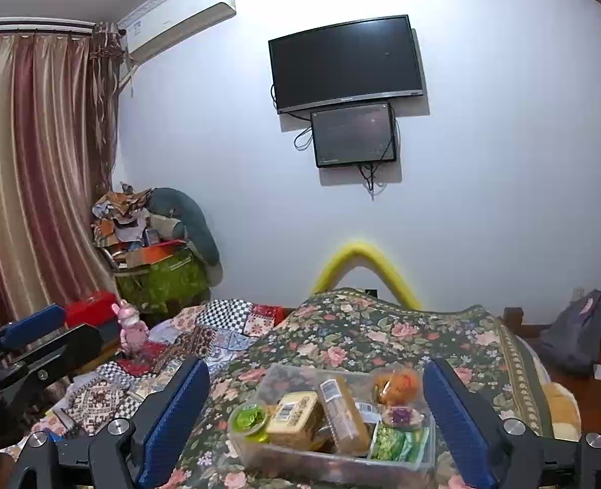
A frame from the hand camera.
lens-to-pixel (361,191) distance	155 centimeters
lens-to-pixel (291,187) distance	168 centimeters
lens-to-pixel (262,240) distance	183 centimeters
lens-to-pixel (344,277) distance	170 centimeters
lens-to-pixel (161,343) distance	110 centimeters
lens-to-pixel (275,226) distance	177 centimeters
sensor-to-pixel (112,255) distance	172 centimeters
